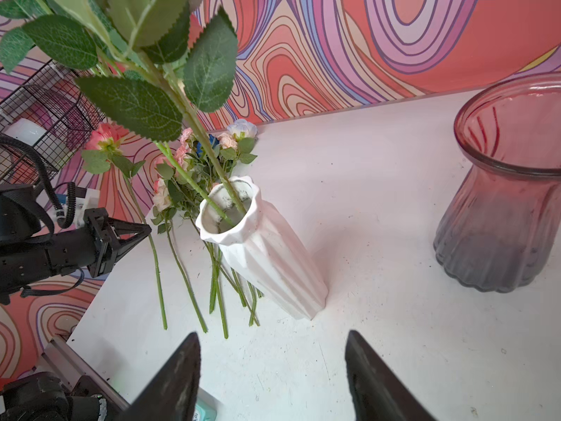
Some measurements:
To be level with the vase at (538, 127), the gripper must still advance 14.2 centimetres.
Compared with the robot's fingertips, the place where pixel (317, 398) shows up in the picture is lower.
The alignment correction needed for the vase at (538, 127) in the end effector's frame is 23.0 centimetres to the right and 5.6 centimetres up.
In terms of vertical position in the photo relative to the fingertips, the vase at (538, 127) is further up.
